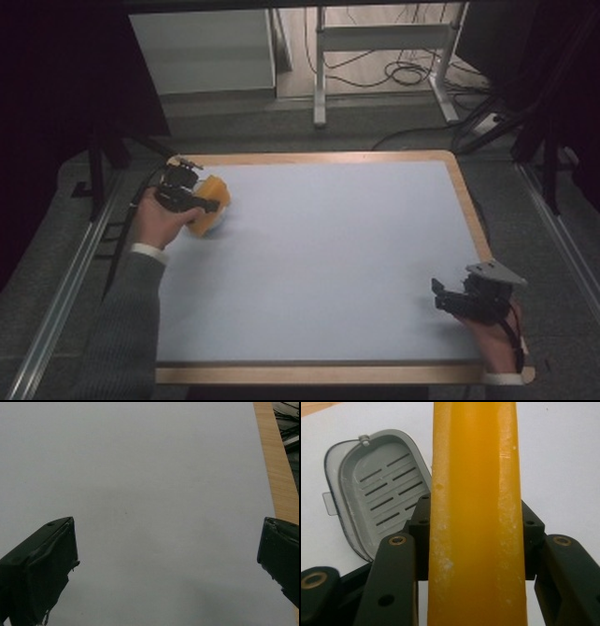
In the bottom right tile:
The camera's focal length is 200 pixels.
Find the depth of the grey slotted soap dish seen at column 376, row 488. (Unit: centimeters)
Roughly 19.9 cm.
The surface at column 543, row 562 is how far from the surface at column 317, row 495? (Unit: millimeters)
Roughly 242 mm.
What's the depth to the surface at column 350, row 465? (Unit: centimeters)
Roughly 20.3 cm.
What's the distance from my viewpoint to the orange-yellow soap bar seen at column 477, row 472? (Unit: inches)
Roughly 3.0 in.
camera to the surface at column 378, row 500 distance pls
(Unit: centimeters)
Roughly 19.7 cm.
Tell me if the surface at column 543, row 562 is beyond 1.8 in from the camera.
Yes.
